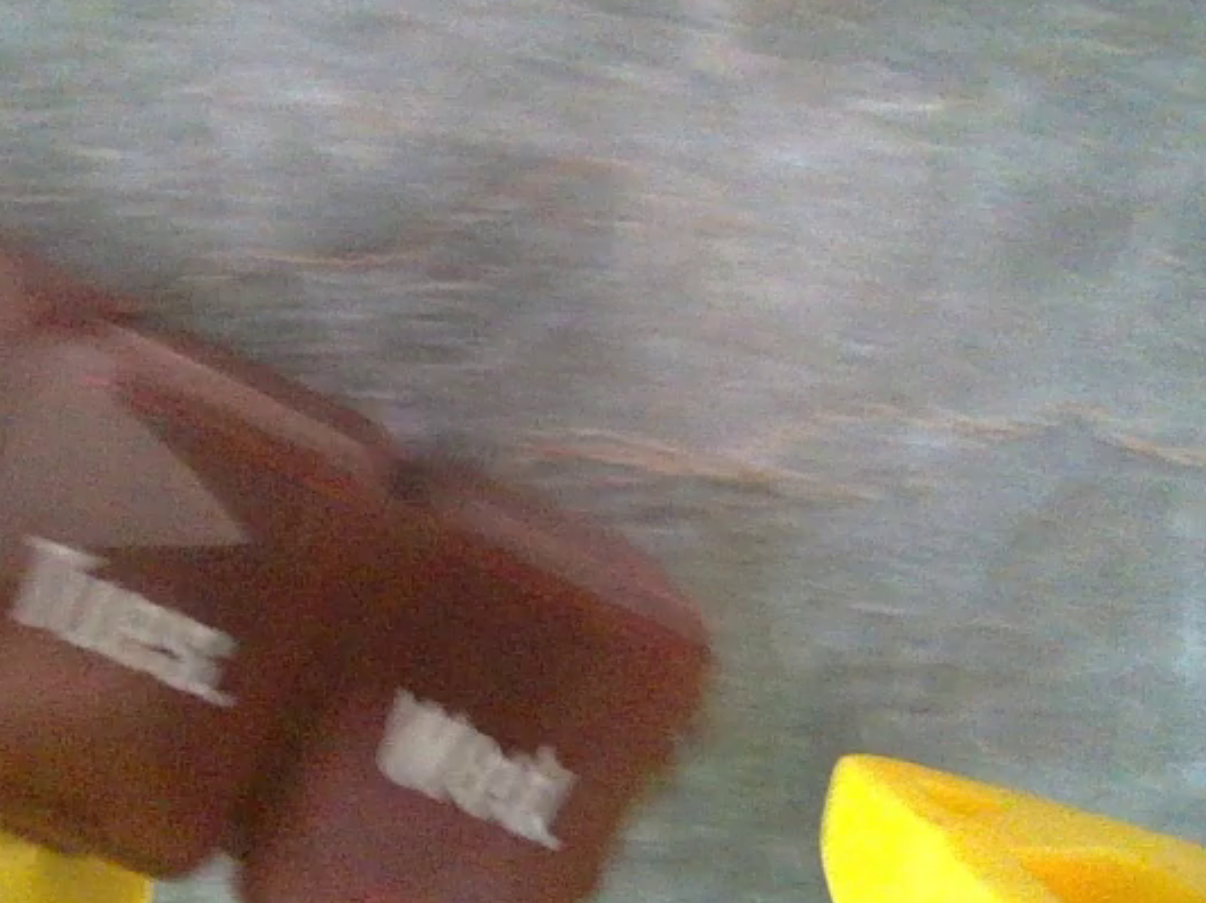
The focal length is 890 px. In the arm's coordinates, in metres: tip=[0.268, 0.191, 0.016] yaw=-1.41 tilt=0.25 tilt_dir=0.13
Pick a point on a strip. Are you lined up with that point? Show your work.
Strip: pixel (236, 677)
Going straight down, the gripper lands at: (496, 798)
Offset right in the picture ≈ -0.020 m
Offset up in the picture ≈ 0.025 m
Picture right, in the arm's axes = (cos(yaw), sin(yaw)) = (cos(-1.41), sin(-1.41)) = (0.160, -0.987)
Picture up, in the arm's axes = (-sin(yaw), cos(yaw)) = (0.987, 0.160)
Move = offset right * picture right + offset up * picture up = -0.020 * (0.160, -0.987) + 0.025 * (0.987, 0.160) = (0.021, 0.024) m
New position = tip + move = (0.268, 0.191) + (0.021, 0.024) = (0.289, 0.215) m
Distance to move = sqrt(0.021^2 + 0.024^2) = 0.032 m
Lined up (within 0.02 m)? 0.032 >= 0.02, so no
